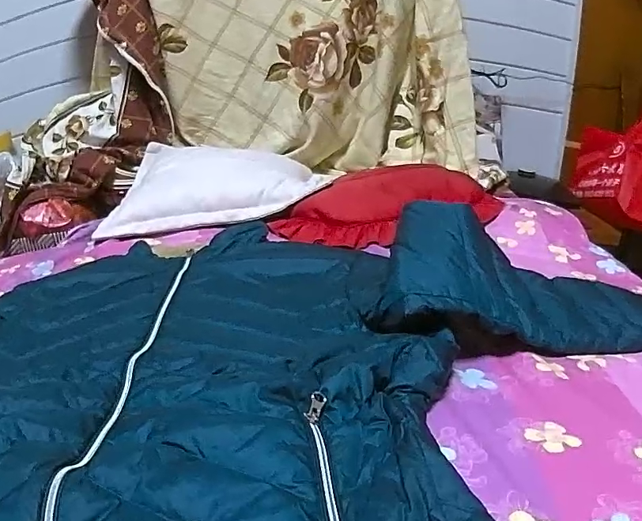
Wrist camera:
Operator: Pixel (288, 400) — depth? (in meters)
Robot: 0.327m
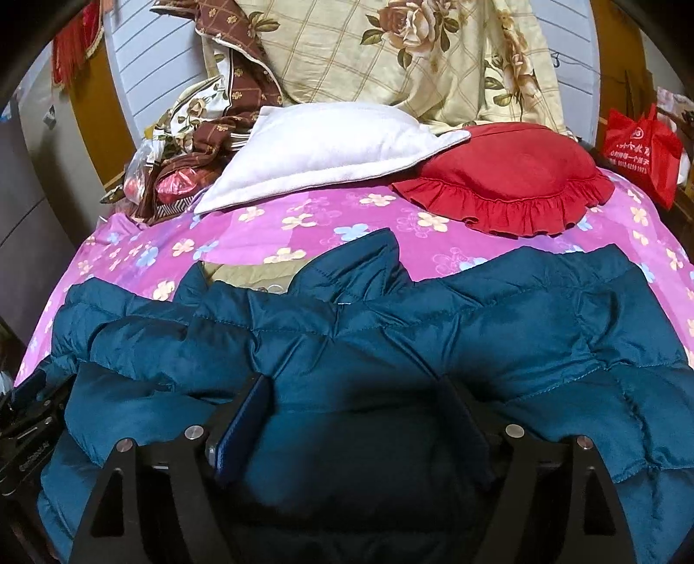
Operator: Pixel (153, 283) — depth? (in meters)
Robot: 0.292m
